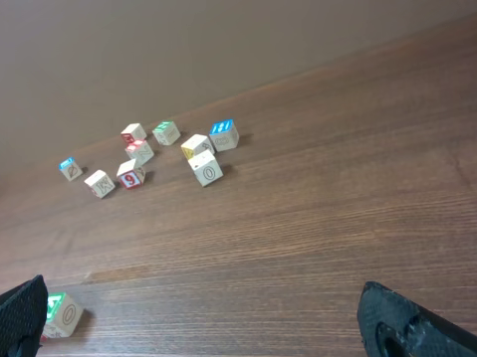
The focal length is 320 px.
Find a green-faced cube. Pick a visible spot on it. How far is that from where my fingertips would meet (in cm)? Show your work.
Where the fingertips would meet: at (202, 296), depth ≈ 9.5 cm
Green-faced cube: at (65, 309), depth ≈ 31.0 cm
Ahead = object depth - fingertip depth = 31.0 - 9.5 = 21.5 cm
Right of the fingertips ≈ -13.3 cm
Down from the fingertips ≈ 9.3 cm
Straight-line distance = √(ahead² + right² + down²) = √(21.5² + (-13.3)² + 9.3²) = 26.9 cm
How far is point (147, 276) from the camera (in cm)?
32.9
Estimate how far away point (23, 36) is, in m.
0.602
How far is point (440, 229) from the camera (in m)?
0.240
